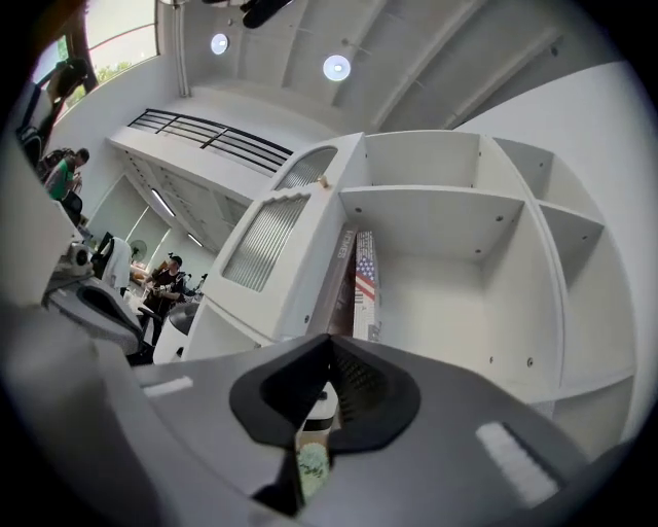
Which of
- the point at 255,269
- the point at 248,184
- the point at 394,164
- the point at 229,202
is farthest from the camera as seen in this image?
the point at 229,202

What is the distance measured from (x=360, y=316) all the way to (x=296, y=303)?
11.1 cm

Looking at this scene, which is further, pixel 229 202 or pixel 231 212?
pixel 231 212

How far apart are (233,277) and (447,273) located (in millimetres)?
539

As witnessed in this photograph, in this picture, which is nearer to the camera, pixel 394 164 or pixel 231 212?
pixel 394 164

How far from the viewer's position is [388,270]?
0.44 meters

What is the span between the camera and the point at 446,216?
27.3 cm

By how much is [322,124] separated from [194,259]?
581.5cm

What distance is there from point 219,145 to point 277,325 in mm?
3324

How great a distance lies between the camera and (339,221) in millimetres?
347

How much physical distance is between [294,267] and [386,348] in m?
0.20

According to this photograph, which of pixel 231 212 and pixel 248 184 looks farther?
pixel 231 212

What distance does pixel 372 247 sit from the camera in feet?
1.03

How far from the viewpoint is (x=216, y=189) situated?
5.962ft

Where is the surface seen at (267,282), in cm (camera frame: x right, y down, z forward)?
(-10.7, 3.7, 25.6)

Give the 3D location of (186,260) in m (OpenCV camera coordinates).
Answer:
(-5.132, -0.002, 4.398)

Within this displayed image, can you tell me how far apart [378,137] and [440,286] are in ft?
1.65

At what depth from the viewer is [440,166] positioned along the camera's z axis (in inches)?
16.44

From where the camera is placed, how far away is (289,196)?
37.4 centimetres

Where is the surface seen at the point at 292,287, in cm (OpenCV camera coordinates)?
(-5.8, 4.1, 23.5)

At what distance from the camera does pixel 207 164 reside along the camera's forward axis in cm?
165.8

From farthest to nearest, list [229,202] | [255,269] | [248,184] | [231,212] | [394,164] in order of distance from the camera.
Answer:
[231,212] → [229,202] → [248,184] → [394,164] → [255,269]

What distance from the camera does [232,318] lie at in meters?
0.27
